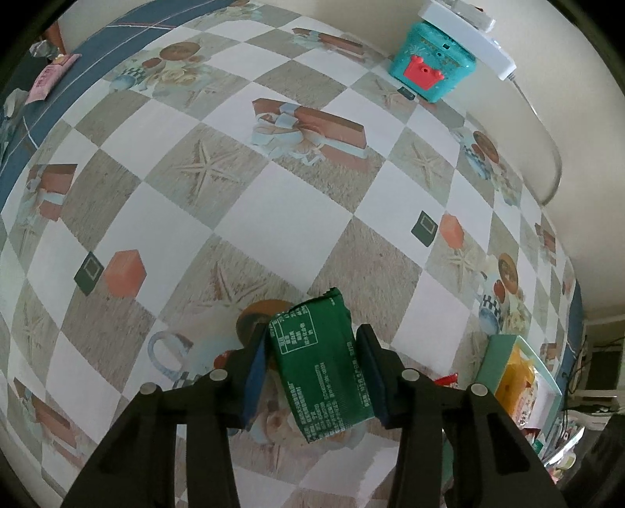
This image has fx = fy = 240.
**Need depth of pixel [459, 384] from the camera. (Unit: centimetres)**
About 16.0 cm.

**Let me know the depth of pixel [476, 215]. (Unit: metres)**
0.194 m or so.

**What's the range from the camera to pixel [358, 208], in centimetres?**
Roughly 15.9 cm from the viewpoint.

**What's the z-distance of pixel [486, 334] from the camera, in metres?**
Looks like 0.176 m.

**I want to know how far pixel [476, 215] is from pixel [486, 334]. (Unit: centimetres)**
I'd say 11.7 cm.

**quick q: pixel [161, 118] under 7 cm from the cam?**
No

